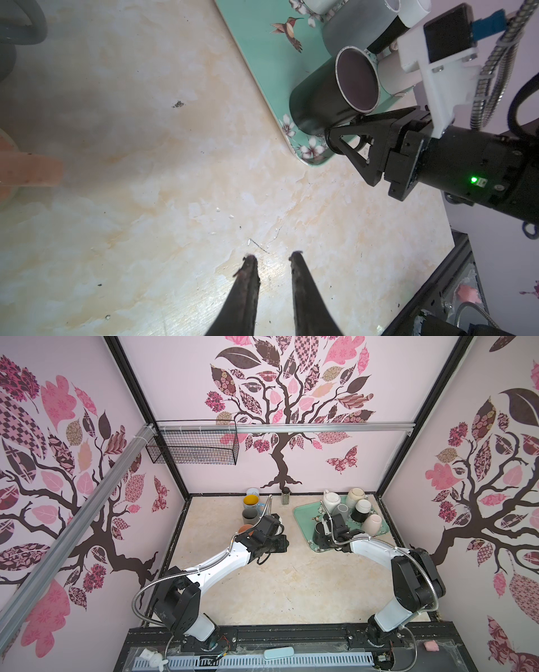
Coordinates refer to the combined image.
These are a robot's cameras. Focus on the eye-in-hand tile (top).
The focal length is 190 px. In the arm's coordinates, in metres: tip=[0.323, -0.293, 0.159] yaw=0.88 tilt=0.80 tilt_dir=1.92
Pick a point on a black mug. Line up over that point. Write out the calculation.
Black mug: pixel (320, 99)
Spot straight below the gripper: (271, 268)
Gap right in the image: about 0.112 m
Gap up in the image: about 0.151 m
Image right, in the arm's axes = (cos(yaw), sin(yaw)) = (cos(0.88), sin(0.88)) = (0.637, 0.771)
Image up, in the arm's axes = (-sin(yaw), cos(yaw)) = (-0.771, 0.637)
Move = gap right * image right + gap up * image up = 0.112 * (0.637, 0.771) + 0.151 * (-0.771, 0.637) = (-0.045, 0.183) m
Target = tip + move = (0.323, -0.293) + (-0.045, 0.183) = (0.278, -0.110) m
Length of the move = sqrt((-0.045)^2 + 0.183^2) = 0.188 m
Lined up to begin with (within 0.02 m)? 0.188 >= 0.02, so no
